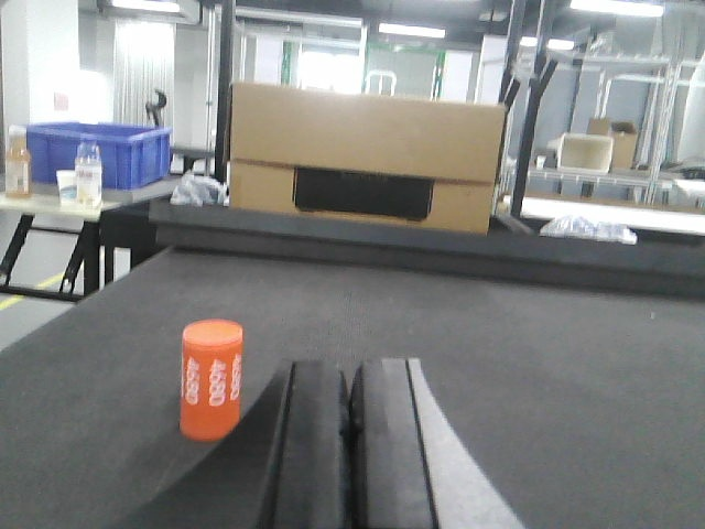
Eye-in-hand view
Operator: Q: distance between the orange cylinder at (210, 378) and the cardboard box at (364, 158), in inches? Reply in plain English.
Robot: From the orange cylinder at (210, 378) to the cardboard box at (364, 158) it is 23.2 inches.
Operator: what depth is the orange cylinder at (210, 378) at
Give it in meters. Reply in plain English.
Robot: The orange cylinder at (210, 378) has a depth from the camera of 0.403 meters.
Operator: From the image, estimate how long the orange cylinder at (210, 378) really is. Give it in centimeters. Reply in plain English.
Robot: The length of the orange cylinder at (210, 378) is about 9.1 centimeters.
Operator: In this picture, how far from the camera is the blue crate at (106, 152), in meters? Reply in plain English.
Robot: Looking through the camera, the blue crate at (106, 152) is about 1.513 meters away.
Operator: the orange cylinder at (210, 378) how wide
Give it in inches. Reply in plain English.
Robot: For the orange cylinder at (210, 378), the width is 1.7 inches.
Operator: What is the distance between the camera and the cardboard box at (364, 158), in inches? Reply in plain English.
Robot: The cardboard box at (364, 158) is at a depth of 36.4 inches.
